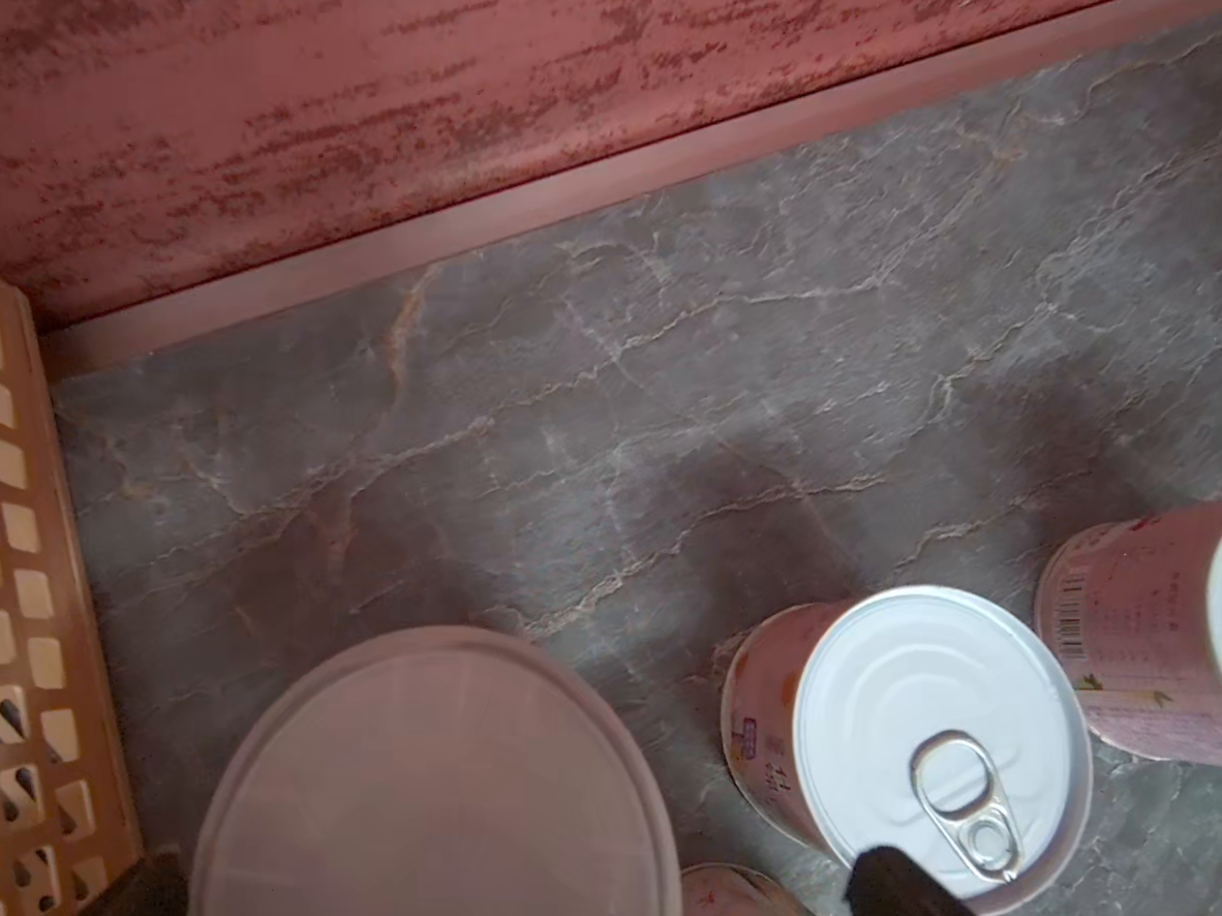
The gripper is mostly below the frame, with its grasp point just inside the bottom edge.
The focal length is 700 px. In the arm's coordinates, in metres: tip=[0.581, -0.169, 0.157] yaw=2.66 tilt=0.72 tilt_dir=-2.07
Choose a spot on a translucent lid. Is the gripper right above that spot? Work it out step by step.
Translucent lid: at (434, 874)
Going straight down, the gripper lands at: (518, 884)
Offset right in the image ≈ -0.011 m
Offset up in the image ≈ 0.002 m
Image right, in the arm's axes = (cos(yaw), sin(yaw)) = (cos(2.66), sin(2.66)) = (-0.886, 0.463)
Image up, in the arm's axes = (-sin(yaw), cos(yaw)) = (-0.463, -0.886)
Move = offset right · image right + offset up · image up = -0.011 · (-0.886, 0.463) + 0.002 · (-0.463, -0.886) = (0.009, -0.007) m
Target = tip + move = (0.581, -0.169) + (0.009, -0.007) = (0.590, -0.176) m
Length of the move = √(0.009² + (-0.007)²) = 0.011 m
Lined up (within 0.02 m)? 0.011 < 0.02, so yes
